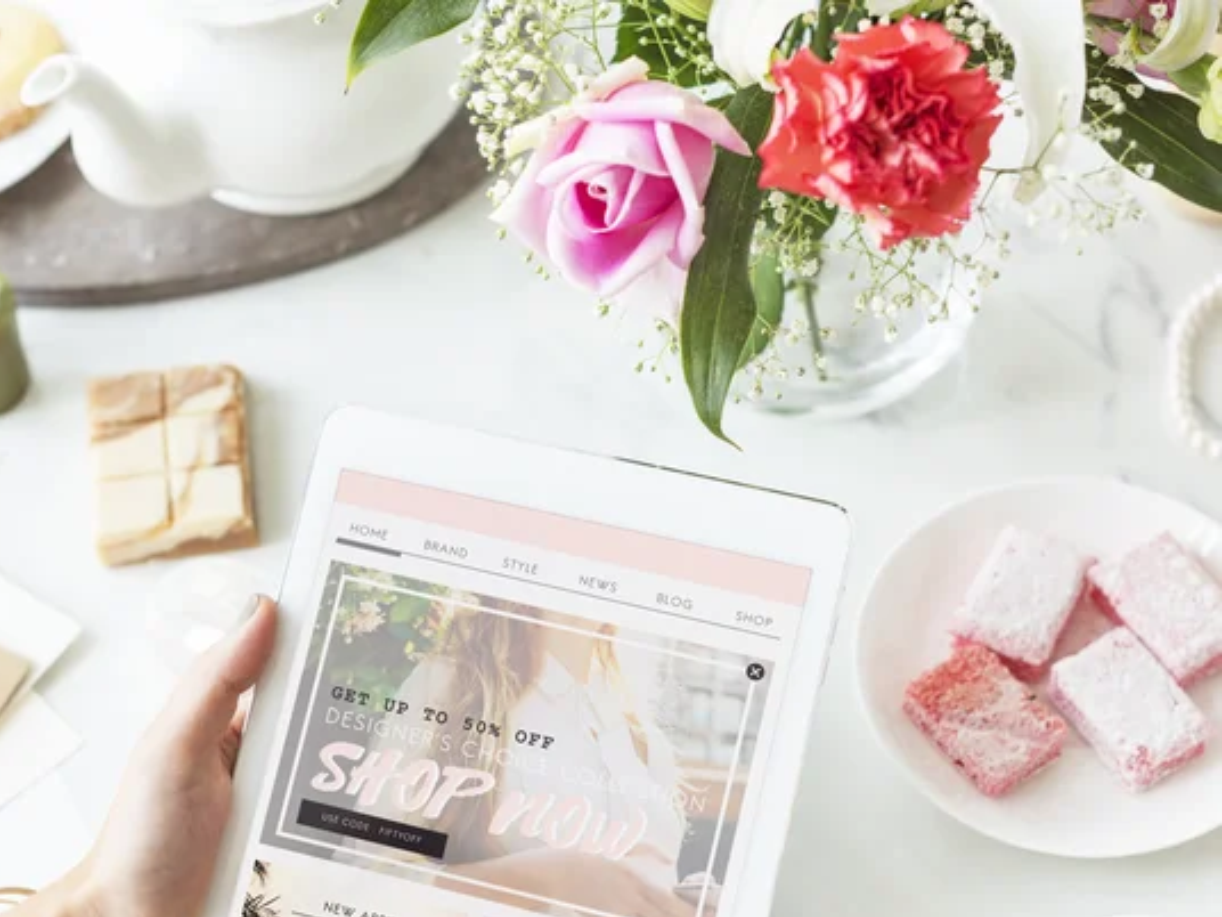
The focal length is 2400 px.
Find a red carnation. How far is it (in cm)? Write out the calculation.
Pixel: (885, 128)
Edges: (771, 128), (995, 128)
Apparent size = 995 - 771 = 224 px
True size ≈ 5.4 cm
Depth = focal length × true size / apparent size = 2400 × 5.4 / 224 = 57.9 cm
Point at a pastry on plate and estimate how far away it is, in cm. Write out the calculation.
Pixel: (986, 719)
Edges: (924, 674), (1045, 767)
Apparent size = √((1045 - 924)² + (767 - 674)²) = 153 px
True size ≈ 4.8 cm
Depth = focal length × true size / apparent size = 2400 × 4.8 / 153 = 75.3 cm
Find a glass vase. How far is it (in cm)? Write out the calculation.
Pixel: (858, 343)
Edges: (746, 393), (965, 295)
Apparent size = √((965 - 746)² + (393 - 295)²) = 240 px
True size ≈ 8.3 cm
Depth = focal length × true size / apparent size = 2400 × 8.3 / 240 = 83.0 cm
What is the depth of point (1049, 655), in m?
0.777
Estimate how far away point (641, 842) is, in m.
0.722
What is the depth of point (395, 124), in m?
0.833
